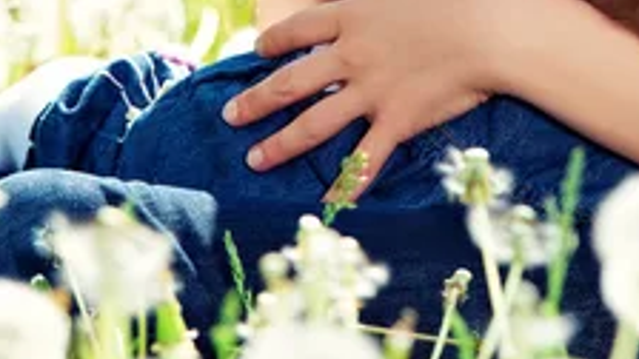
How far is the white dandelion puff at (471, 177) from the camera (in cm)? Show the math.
Edges: (441, 179), (512, 179)
True span ≈ 2.3 cm
Span in pixels = 512 - 441 = 71 px
Focal length ≈ 4590 px
Depth = focal length * true span / span in pixels = 4590 * 2.3 / 71 = 148.7 cm
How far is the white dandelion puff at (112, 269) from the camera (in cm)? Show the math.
Edges: (50, 247), (170, 247)
True span ≈ 3.7 cm
Span in pixels = 170 - 50 = 120 px
Depth = focal length * true span / span in pixels = 4590 * 3.7 / 120 = 141.5 cm
